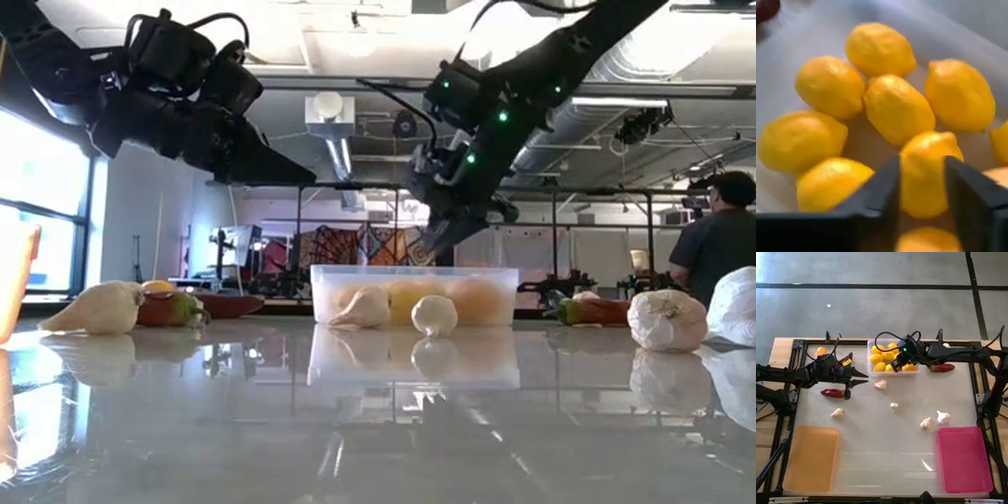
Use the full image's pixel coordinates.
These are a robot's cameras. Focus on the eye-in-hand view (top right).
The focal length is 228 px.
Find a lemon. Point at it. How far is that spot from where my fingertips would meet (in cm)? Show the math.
Where the fingertips would meet: pixel (927, 165), depth ≈ 10.9 cm
Lemon: pixel (923, 174), depth ≈ 14.2 cm
Forward = object depth − fingertip depth = 14.2 − 10.9 = 3.3 cm
Right of the fingertips ≈ 0.1 cm
Down from the fingertips ≈ 1.1 cm
Distance = √(forward² + right² + down²) = √(3.3² + 0.1² + 1.1²) = 3.5 cm
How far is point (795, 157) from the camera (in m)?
0.164
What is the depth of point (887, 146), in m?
0.207
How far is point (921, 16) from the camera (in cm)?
25.0
